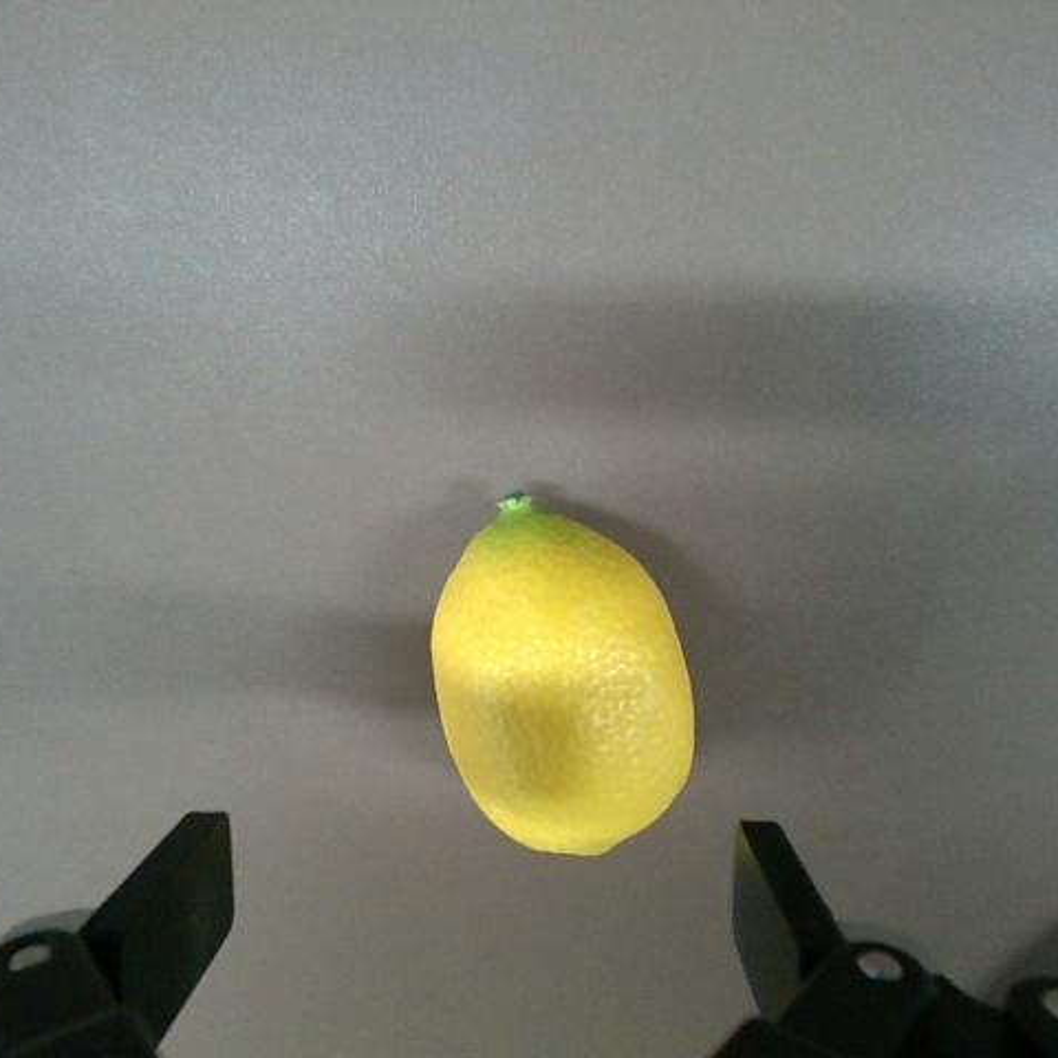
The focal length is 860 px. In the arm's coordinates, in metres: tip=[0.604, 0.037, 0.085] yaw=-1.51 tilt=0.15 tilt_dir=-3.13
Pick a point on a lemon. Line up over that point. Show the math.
Lemon: at (563, 682)
Spot straight below the gripper: (494, 772)
Error right in the image ≈ 0.015 m
Error up in the image ≈ 0.022 m
Image right, in the arm's axes = (cos(yaw), sin(yaw)) = (cos(-1.51), sin(-1.51)) = (0.061, -0.998)
Image up, in the arm's axes = (-sin(yaw), cos(yaw)) = (0.998, 0.061)
Move = error right * image right + error up * image up = 0.015 * (0.061, -0.998) + 0.022 * (0.998, 0.061) = (0.023, -0.014) m
Target = tip + move = (0.604, 0.037) + (0.023, -0.014) = (0.627, 0.023) m
Length of the move = sqrt(0.023^2 + (-0.014)^2) = 0.027 m
Lined up before the move (within 0.02 m)? 0.027 >= 0.02, so no
